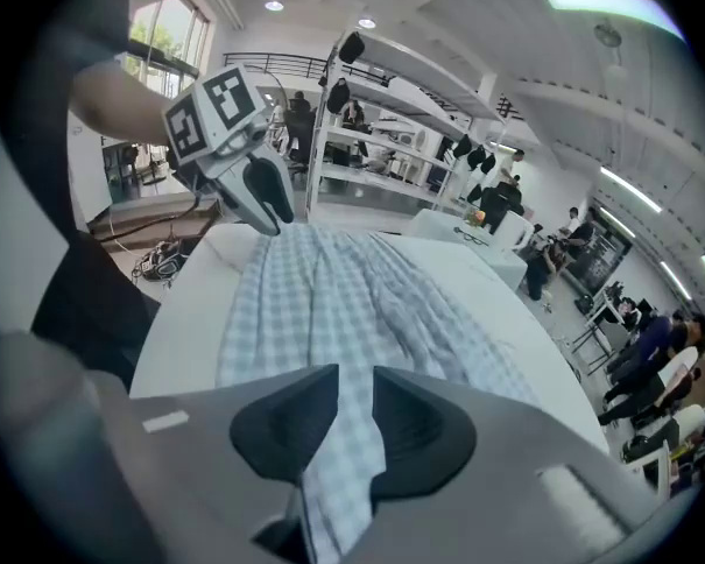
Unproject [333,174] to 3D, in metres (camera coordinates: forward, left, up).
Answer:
(1.390, 0.169, 0.942)

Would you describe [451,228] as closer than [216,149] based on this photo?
No

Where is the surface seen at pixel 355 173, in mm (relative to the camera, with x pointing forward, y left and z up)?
(1573, -27, 1080)

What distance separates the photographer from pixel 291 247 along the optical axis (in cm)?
29.9

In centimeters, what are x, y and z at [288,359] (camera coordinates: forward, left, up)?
(16.3, 6.4, -7.7)

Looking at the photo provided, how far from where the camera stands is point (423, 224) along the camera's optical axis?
3.591 feet

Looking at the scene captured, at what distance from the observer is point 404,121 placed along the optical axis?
1300mm

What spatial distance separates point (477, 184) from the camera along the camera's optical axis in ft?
5.603

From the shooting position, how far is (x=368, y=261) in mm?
291

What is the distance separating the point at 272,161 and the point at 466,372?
36.6 centimetres

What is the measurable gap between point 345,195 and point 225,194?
2.593 meters

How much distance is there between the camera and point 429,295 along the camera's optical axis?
0.831 feet

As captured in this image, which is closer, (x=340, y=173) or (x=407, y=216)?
(x=340, y=173)

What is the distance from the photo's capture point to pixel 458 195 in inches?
88.70

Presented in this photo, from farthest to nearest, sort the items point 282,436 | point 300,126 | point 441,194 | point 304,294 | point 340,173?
point 441,194 > point 300,126 > point 340,173 > point 304,294 > point 282,436

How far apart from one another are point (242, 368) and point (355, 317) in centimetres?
13.4

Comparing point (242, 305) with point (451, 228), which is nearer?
point (242, 305)

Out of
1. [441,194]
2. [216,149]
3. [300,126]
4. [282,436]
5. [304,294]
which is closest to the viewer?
[282,436]

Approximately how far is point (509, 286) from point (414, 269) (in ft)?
3.717

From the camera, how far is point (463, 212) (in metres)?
2.024

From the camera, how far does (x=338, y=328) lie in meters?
0.201

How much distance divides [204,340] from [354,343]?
164 mm

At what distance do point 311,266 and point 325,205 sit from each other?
198.6 cm
